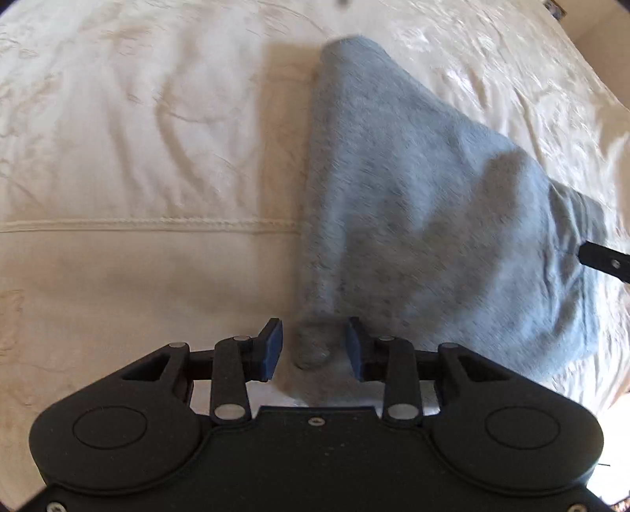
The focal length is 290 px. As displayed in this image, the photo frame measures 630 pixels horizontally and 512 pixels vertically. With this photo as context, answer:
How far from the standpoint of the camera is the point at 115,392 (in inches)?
2.20

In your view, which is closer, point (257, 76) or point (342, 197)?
point (342, 197)

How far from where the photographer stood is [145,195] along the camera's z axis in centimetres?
13.8

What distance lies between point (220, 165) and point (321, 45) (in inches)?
5.82

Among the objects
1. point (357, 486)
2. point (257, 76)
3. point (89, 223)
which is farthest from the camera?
point (257, 76)

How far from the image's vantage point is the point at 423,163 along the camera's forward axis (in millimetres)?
159

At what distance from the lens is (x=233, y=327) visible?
0.140 metres

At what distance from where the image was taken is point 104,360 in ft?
0.380

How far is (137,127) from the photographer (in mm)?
142

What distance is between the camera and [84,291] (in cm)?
11.7

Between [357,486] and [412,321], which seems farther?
[412,321]

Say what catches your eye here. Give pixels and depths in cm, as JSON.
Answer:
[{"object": "cream embroidered bedspread", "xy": [117, 157], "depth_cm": 13.5}]

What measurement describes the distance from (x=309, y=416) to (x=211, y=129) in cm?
16.2

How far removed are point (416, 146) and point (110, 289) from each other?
18.8cm

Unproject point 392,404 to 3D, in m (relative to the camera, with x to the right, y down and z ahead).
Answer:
(0.017, 0.035, 0.062)

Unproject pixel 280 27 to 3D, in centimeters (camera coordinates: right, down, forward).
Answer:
(-3.4, -19.9, 19.5)

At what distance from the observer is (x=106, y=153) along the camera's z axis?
0.133m

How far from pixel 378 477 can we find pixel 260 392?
0.103 metres
